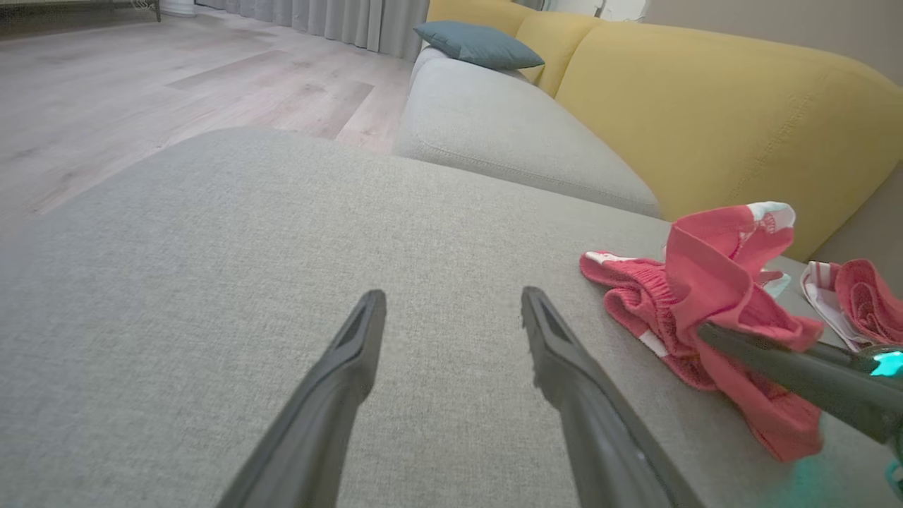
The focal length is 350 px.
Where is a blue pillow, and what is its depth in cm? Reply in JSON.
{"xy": [477, 44], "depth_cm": 150.4}
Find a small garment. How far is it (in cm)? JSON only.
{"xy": [685, 291], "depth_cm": 20.6}
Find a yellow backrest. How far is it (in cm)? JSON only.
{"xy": [744, 121], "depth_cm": 61.4}
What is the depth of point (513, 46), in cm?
160.2
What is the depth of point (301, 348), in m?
0.19
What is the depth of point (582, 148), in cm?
75.9
